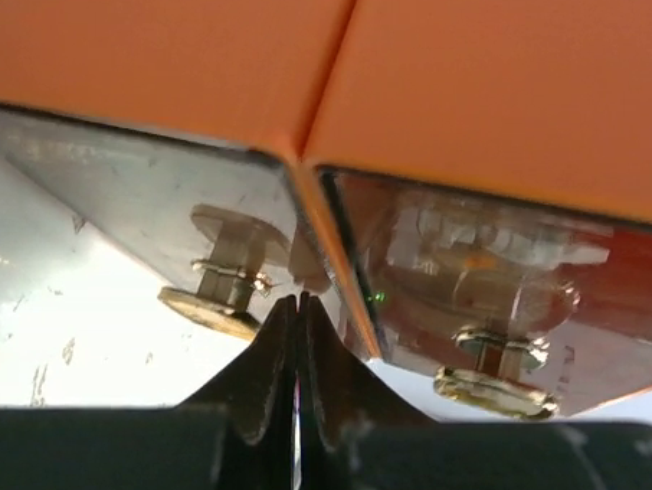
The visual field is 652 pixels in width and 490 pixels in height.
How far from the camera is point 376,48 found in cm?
7.6

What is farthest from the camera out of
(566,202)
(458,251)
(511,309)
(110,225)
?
(110,225)

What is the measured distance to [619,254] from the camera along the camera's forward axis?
7.4 centimetres

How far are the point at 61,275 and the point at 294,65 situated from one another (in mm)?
102

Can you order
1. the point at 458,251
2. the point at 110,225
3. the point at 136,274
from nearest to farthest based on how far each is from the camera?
the point at 458,251, the point at 110,225, the point at 136,274

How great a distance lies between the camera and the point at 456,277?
0.339ft

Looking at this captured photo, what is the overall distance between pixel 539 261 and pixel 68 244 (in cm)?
11.7

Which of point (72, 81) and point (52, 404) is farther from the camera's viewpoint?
point (52, 404)

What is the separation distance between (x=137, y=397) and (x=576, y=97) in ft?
0.589

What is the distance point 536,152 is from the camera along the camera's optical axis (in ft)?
0.222

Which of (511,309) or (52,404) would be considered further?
(52,404)

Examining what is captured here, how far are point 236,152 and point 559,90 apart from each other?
0.138ft

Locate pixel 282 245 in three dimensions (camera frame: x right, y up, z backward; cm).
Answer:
(-0.9, 0.0, -11.5)

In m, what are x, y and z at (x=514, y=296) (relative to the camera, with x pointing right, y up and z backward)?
(0.034, -0.009, -0.104)

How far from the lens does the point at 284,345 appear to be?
10.6cm

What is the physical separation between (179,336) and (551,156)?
0.600 ft

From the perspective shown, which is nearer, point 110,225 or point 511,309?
point 511,309

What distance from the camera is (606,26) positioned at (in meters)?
0.071

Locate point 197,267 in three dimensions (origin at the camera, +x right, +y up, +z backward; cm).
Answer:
(-3.5, -0.6, -15.2)

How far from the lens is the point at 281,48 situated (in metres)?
0.078

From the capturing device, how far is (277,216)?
0.098m

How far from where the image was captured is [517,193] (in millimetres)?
67

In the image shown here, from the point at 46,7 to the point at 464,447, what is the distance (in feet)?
0.305
